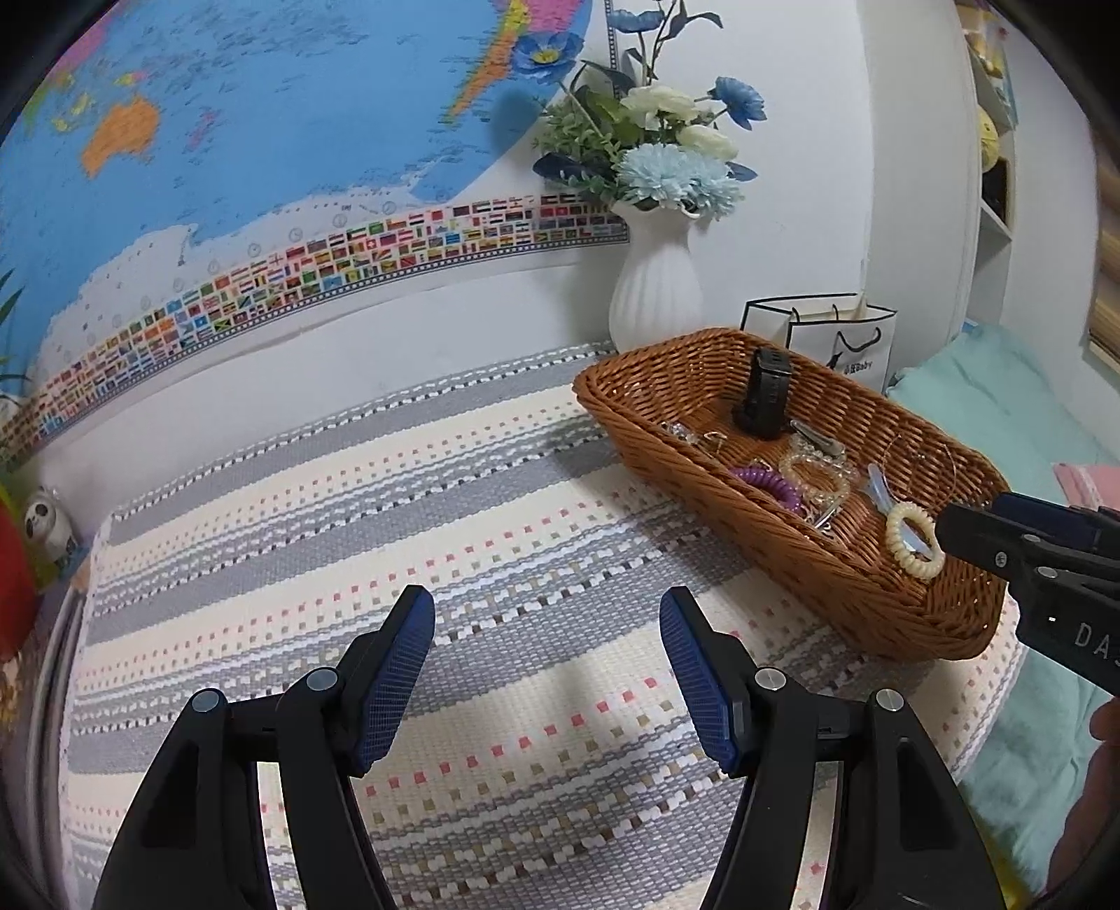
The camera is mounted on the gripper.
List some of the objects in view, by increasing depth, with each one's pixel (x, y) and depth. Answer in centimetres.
1. brown wicker basket: [848, 577], 14.4 cm
2. purple coiled hair tie: [764, 478], 24.6 cm
3. beige beaded bracelet: [788, 463], 25.7 cm
4. black plastic device: [761, 414], 27.9 cm
5. white ceramic vase: [657, 295], 34.5 cm
6. white paper bag: [852, 337], 47.7 cm

